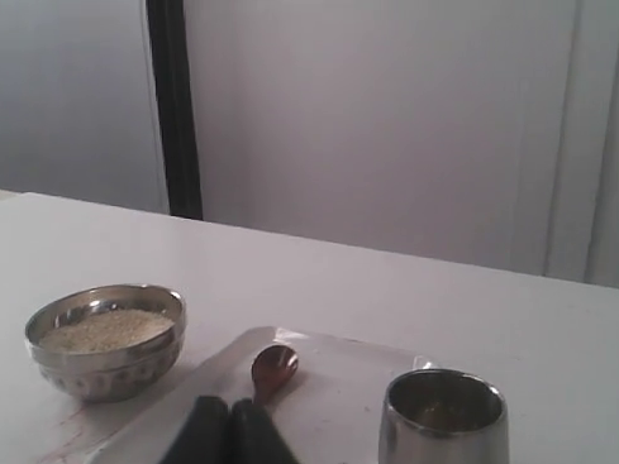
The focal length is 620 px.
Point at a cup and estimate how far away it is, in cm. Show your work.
Pixel: (443, 451)
Endpoints: (379, 450), (508, 450)
Size in pixels = 508 − 379 = 129 px
Real size ≈ 7.6 cm
Depth = focal length × real size ÷ size in pixels = 620 × 7.6 ÷ 129 = 36.5 cm
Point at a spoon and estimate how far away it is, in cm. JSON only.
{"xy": [275, 366], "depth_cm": 55.5}
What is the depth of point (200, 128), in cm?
144.2
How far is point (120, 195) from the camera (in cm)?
164.1
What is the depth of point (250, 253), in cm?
88.0
